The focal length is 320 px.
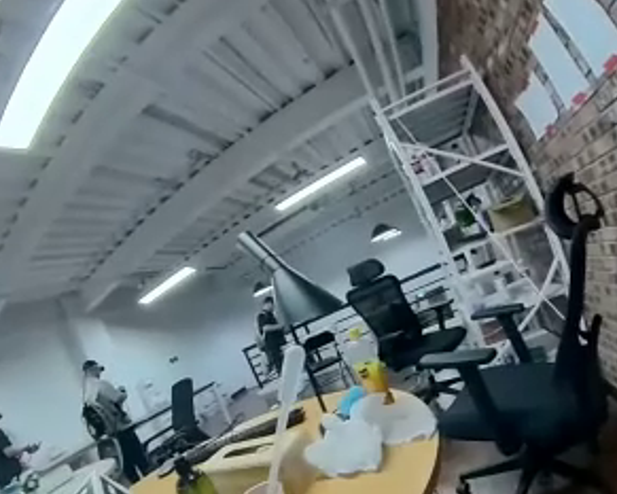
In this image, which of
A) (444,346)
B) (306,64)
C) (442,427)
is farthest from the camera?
(306,64)

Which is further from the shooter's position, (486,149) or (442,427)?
(486,149)

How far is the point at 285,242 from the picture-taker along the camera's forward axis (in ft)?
16.161

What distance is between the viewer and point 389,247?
448.8cm

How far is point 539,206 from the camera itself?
1581mm

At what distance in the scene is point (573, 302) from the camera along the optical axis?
70.3 centimetres

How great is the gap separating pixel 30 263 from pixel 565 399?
4936 mm

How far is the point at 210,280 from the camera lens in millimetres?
5013

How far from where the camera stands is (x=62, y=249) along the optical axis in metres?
3.508

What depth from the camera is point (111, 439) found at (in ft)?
7.939

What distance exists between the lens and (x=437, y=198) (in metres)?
1.991

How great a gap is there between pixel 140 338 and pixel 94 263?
1.391m

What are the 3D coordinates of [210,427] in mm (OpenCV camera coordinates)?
(-1417, 2472, 3894)

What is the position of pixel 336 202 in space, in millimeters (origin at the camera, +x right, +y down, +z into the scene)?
(389, -639, 4733)

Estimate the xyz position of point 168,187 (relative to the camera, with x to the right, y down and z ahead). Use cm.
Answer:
(-162.6, -76.1, 376.4)

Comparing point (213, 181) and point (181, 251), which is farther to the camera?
point (181, 251)

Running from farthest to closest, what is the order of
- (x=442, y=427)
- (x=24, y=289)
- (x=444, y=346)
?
(x=24, y=289) → (x=444, y=346) → (x=442, y=427)

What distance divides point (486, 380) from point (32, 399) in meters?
5.210

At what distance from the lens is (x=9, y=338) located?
11.237ft

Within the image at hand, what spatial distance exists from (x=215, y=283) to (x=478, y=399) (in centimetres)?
461.3

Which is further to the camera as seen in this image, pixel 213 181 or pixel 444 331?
pixel 213 181

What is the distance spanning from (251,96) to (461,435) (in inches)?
124.15

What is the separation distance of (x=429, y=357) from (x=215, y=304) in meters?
4.395
